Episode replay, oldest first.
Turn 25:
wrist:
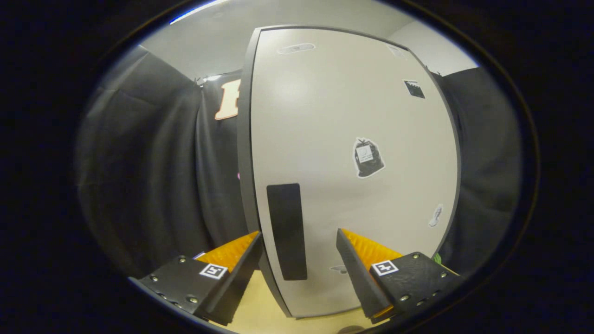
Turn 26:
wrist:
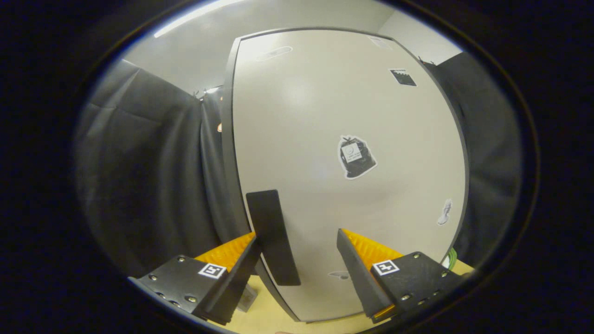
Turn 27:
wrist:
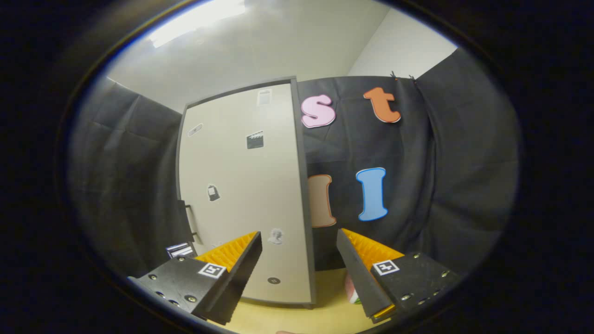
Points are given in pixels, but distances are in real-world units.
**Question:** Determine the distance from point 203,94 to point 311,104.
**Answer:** Around 152.0 cm

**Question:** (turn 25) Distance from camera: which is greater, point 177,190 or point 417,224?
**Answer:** Point 177,190

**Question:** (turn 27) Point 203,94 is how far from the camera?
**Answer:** Around 131.7 cm

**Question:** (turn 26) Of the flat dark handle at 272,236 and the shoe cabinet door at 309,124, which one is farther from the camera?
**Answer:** The shoe cabinet door

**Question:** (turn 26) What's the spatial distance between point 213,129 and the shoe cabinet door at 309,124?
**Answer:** Around 79.3 cm

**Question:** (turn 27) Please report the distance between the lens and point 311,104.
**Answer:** Around 76.2 cm

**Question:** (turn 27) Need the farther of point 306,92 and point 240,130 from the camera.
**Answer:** Point 306,92

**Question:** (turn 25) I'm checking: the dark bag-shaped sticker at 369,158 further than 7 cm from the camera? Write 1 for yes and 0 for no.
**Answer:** 1

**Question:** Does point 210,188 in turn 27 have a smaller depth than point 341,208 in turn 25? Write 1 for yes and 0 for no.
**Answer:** 0

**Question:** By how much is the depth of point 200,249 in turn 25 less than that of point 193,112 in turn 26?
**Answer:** 16.4 cm

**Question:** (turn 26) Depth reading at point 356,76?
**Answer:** Around 14.8 cm

